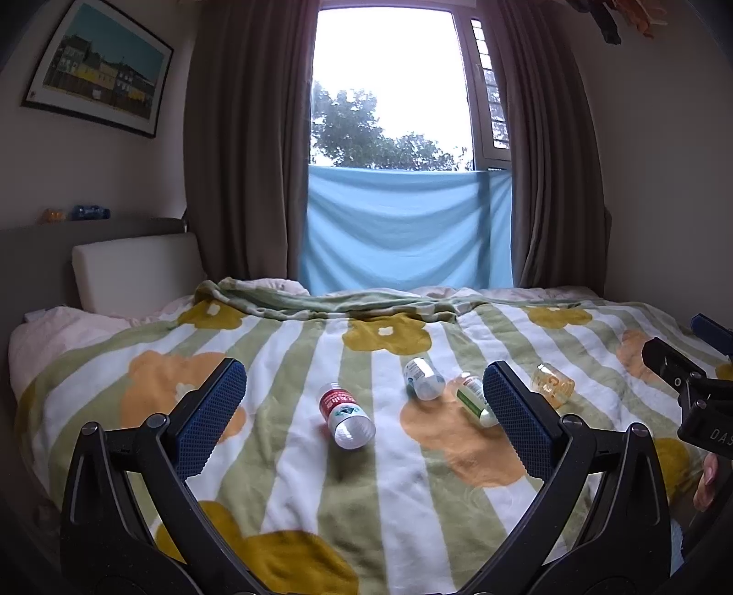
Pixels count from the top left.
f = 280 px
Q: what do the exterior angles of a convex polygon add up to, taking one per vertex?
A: They always add up to 360 degrees.
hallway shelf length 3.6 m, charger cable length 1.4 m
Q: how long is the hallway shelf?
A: 3.6 m
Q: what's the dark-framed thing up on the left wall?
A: a picture of houses
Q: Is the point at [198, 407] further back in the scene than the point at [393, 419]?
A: No.
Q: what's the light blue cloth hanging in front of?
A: the lower part of the window
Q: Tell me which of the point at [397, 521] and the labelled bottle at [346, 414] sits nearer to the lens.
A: The point at [397, 521].
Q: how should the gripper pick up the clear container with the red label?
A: gently, around its sides
